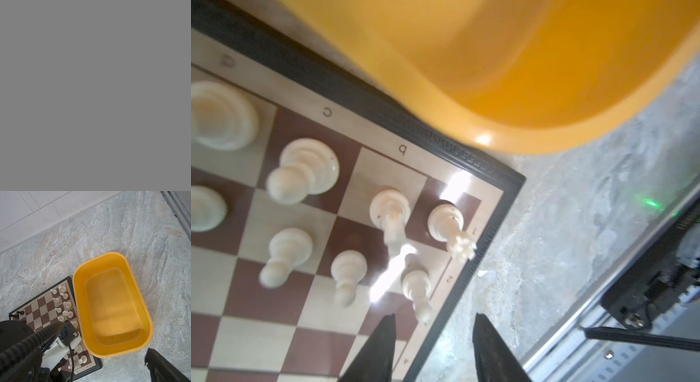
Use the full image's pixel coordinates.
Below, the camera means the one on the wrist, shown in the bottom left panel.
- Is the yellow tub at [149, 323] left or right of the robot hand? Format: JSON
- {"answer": "right"}
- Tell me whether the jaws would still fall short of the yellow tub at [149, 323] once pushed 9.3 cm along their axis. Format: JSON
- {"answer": true}
